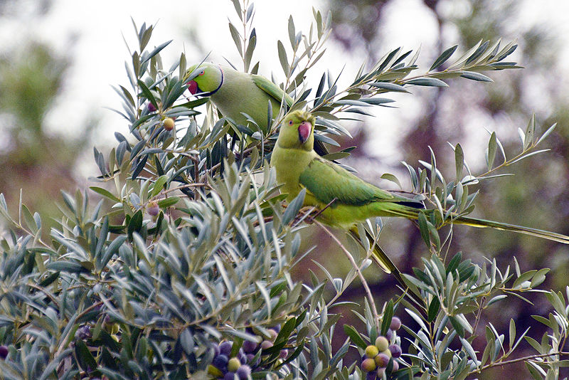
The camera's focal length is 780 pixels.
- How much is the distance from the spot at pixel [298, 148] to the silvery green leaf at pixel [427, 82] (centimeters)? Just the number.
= 19
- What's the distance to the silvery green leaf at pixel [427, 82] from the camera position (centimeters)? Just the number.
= 87
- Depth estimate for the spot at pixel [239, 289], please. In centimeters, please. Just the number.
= 64
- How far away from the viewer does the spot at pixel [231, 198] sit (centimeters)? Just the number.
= 67
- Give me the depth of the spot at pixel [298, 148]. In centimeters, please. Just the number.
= 98
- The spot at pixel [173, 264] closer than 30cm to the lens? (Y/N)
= N
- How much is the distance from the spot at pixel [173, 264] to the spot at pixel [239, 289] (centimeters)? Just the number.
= 6
